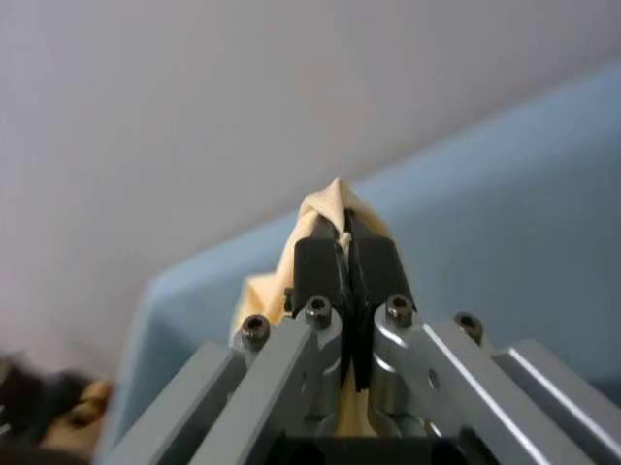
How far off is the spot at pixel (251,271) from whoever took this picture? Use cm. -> Around 82.3 centimeters.
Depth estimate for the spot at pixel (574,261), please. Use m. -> Around 0.464 meters.
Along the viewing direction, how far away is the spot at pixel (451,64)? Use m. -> Around 0.530 meters.
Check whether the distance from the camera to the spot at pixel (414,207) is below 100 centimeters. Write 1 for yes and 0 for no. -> 1
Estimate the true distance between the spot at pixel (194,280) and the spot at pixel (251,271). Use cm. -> Around 30.1 centimeters.
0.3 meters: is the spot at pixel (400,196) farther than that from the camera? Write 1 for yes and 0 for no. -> 1
